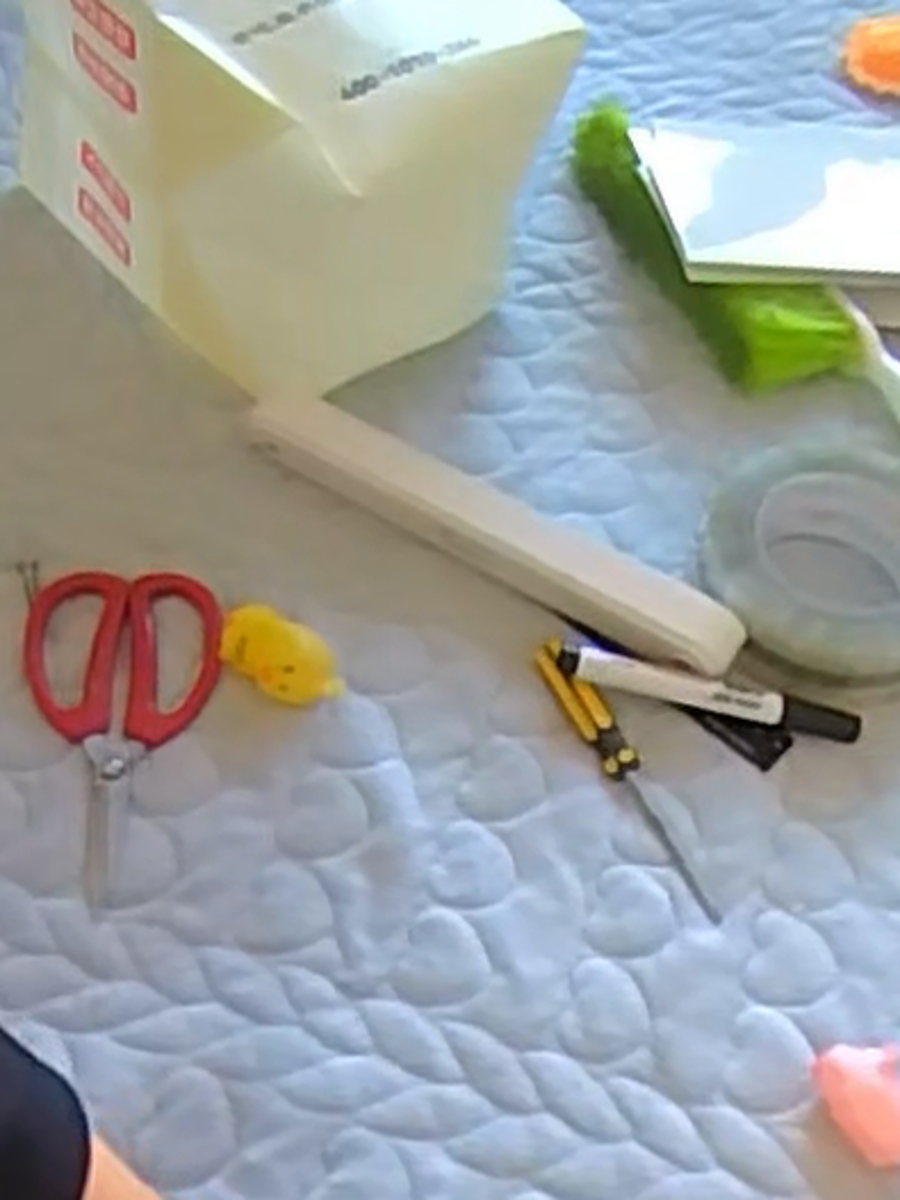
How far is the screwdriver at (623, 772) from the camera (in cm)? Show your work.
Edges: (544, 642), (719, 923)
True size across the view ≈ 14.1 cm
Size in the image = √((719 − 544)² + (923 − 642)²) = 331 px
Focal length ≈ 1560 px
Distance = focal length × true size ÷ size in the image = 1560 × 14.1 ÷ 331 = 66.5 cm
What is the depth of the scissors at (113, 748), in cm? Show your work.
Edges: (120, 574), (94, 908)
True size across the view ≈ 14.4 cm
Size in the image = √((120 − 94)² + (908 − 574)²) = 335 px
Distance = focal length × true size ÷ size in the image = 1560 × 14.4 ÷ 335 = 67.1 cm
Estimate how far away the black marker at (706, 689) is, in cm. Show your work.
Edges: (557, 658), (859, 732)
True size across the view ≈ 13.8 cm
Size in the image = √((859 − 557)² + (732 − 658)²) = 311 px
Distance = focal length × true size ÷ size in the image = 1560 × 13.8 ÷ 311 = 69.2 cm
